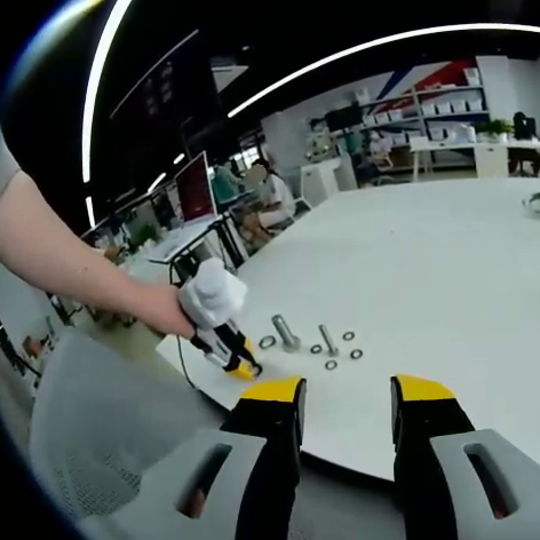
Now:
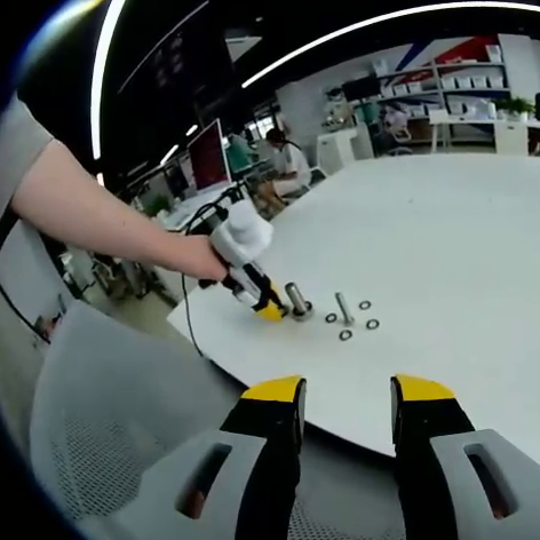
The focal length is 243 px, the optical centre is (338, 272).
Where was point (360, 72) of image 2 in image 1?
[343, 102]
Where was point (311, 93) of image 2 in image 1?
[295, 123]
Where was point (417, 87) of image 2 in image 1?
[398, 115]
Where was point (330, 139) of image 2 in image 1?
[313, 169]
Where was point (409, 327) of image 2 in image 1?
[394, 355]
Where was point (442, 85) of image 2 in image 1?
[422, 111]
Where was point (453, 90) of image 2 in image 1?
[433, 117]
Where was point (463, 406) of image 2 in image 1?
hidden
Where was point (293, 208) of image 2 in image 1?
[277, 242]
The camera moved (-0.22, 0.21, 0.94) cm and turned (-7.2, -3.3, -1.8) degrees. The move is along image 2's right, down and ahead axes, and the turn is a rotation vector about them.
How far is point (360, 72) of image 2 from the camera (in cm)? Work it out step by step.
In image 1: (343, 102)
Lens distortion: too large to triangulate
Estimated depth ≈ 419.0 cm
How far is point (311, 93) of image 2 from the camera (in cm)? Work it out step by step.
In image 1: (295, 123)
Lens distortion: too large to triangulate
Estimated depth ≈ 477.2 cm
